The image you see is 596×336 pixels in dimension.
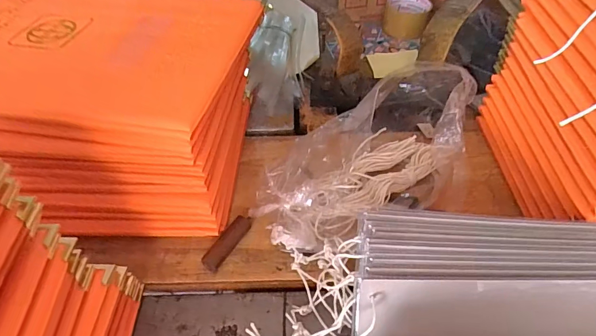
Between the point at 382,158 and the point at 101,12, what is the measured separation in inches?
14.69

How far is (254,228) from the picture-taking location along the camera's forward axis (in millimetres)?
442

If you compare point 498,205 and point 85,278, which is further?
point 498,205

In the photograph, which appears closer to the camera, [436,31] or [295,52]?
[436,31]

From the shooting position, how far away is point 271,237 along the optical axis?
430mm

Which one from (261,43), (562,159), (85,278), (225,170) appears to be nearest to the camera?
(85,278)

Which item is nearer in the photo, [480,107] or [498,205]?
[498,205]

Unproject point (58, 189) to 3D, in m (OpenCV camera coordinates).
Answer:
(-0.228, 0.020, 0.366)

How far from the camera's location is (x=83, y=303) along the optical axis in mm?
293

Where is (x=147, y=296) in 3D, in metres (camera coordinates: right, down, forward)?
(-0.158, 0.135, 0.405)

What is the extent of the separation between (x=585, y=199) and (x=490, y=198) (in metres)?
0.135

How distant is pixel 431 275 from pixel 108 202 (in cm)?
31.4

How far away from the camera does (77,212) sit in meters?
0.373

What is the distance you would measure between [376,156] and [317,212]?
4.72 inches

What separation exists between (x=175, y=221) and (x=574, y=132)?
0.400m

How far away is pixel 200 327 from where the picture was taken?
385 mm

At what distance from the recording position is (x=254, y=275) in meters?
0.409

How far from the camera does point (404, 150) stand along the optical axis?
494 millimetres

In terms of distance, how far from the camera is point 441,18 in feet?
1.872

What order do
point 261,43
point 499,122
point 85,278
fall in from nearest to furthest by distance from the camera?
1. point 85,278
2. point 499,122
3. point 261,43

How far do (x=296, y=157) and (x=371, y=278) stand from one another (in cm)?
15.4

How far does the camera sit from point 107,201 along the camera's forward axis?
1.271 feet

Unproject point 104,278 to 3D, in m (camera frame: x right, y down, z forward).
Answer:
(-0.159, 0.091, 0.318)
